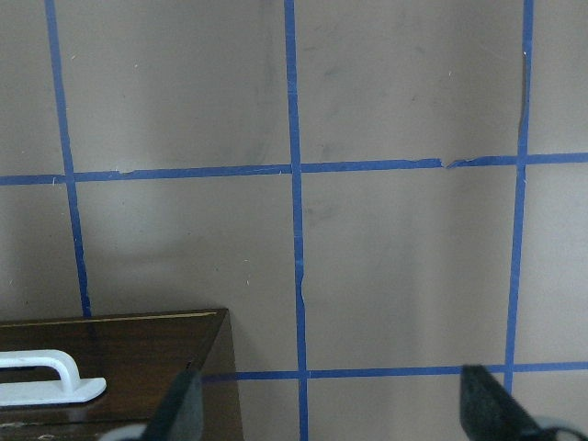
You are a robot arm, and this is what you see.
### Using depth, how far is the spot at pixel 546,14 from the spot at pixel 569,81 in cm? Reply in plain English.
roughly 7.1 centimeters

### Please determine how far apart the spot at pixel 167,155 and the spot at pixel 491,302 are. In cm, please. Reply in plain English.
It's about 39.1 centimeters.

### How far into the scene is the spot at pixel 546,14, counting from the camera in cm? Reply in plain English.
Approximately 42.0 centimeters.

### Along the viewing direction, how far away is the spot at pixel 491,302 in cm? Reply in plain English.
About 47.7 centimeters from the camera.

### Between the spot at pixel 154,141 and the spot at pixel 215,331, how far is it in cm? Reply in plain English.
Somewhere around 20.8 centimeters.

### I need to know if the spot at pixel 466,419 is closer than 20 centimeters to the camera. Return a boolean.
True

